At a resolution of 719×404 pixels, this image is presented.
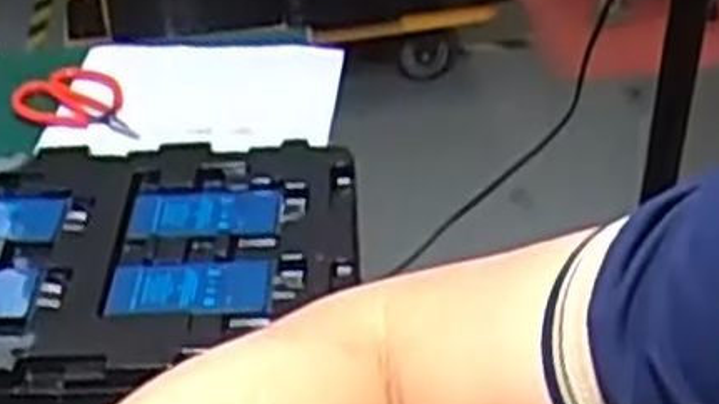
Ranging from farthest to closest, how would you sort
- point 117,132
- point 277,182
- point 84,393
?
point 117,132 > point 277,182 > point 84,393

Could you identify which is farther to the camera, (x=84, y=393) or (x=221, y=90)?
(x=221, y=90)

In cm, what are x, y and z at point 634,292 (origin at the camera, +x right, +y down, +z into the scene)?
(7.0, 2.3, 30.8)

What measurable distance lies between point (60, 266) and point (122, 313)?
0.177ft

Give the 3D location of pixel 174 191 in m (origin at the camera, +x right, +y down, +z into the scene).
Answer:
(-0.108, -0.006, 0.700)

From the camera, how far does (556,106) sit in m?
2.72

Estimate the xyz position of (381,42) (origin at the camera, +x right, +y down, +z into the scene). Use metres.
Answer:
(0.041, -0.309, 2.365)

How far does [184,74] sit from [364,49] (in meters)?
1.31

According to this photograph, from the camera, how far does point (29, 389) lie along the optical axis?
556mm

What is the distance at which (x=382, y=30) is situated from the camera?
92.16 inches

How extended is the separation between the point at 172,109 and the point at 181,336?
0.56m

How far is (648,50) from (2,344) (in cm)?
242.5

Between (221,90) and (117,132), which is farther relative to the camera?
(221,90)

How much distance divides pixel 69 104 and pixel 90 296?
0.36m

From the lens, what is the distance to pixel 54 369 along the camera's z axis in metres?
0.56

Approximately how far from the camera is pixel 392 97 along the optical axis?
96.12 inches

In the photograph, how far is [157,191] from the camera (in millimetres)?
698

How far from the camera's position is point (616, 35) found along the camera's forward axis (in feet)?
8.74

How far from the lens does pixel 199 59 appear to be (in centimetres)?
103.1

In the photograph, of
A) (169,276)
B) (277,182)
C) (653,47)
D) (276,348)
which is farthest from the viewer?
(653,47)

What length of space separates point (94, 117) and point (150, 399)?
0.59 metres

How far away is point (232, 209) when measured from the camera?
0.68m

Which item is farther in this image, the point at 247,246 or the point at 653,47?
the point at 653,47
